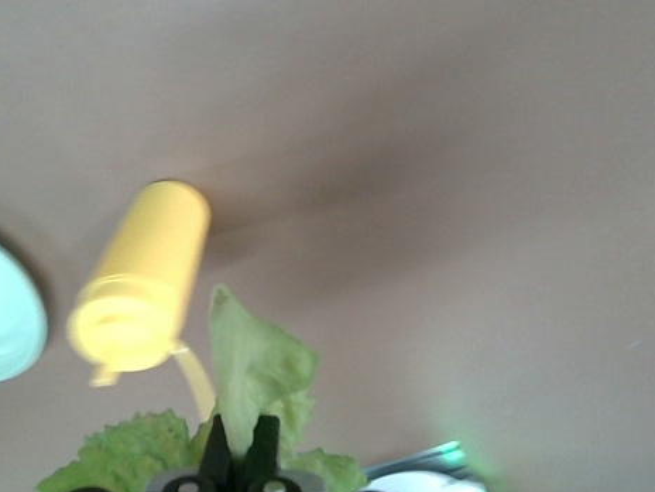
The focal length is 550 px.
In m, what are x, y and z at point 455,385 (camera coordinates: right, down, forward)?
(0.137, 0.150, 0.600)

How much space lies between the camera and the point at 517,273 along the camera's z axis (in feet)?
1.722

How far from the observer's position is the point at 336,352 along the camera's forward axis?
0.568 metres

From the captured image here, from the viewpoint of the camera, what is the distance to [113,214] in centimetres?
47.0

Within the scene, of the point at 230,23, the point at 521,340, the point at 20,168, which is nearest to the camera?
the point at 230,23

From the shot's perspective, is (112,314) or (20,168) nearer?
(112,314)

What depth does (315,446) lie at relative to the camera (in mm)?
644

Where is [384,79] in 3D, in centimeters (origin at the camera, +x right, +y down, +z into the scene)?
(4.3, -12.6, 42.1)

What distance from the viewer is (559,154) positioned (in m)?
0.462

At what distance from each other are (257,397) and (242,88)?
0.321 m

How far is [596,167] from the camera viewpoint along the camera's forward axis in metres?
0.471

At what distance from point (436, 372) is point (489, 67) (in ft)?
1.039

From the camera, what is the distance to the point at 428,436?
643 mm

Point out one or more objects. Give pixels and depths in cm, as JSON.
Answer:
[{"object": "leaf", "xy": [254, 362], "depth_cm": 15.0}]

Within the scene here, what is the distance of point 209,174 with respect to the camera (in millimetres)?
455

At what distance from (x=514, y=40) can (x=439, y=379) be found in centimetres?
34.7

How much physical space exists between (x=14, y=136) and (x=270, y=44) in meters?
0.223

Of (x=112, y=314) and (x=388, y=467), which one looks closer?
(x=112, y=314)
